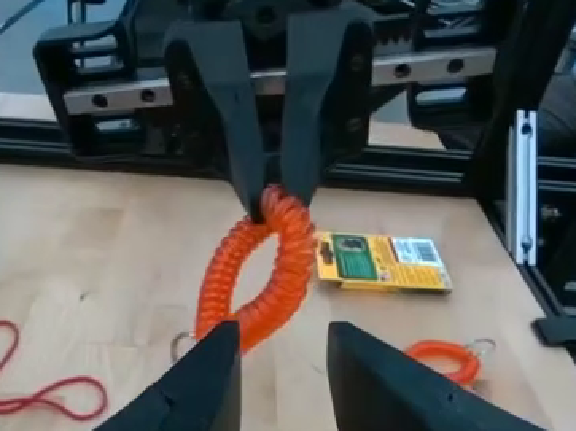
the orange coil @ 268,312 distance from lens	132 millimetres
